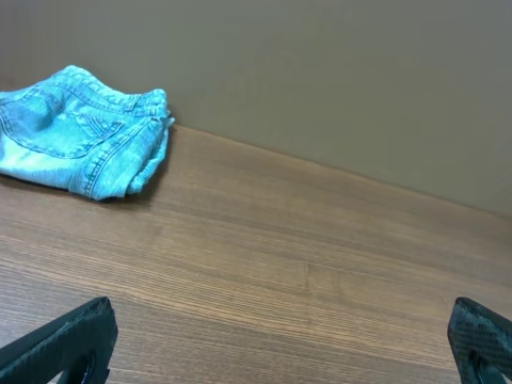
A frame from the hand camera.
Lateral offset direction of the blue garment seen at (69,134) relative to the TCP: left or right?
left
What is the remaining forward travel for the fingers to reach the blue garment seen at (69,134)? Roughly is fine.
34 cm
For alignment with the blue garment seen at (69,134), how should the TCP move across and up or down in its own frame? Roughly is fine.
27 cm to the left, 5 cm down
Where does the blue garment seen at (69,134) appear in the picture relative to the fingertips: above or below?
above
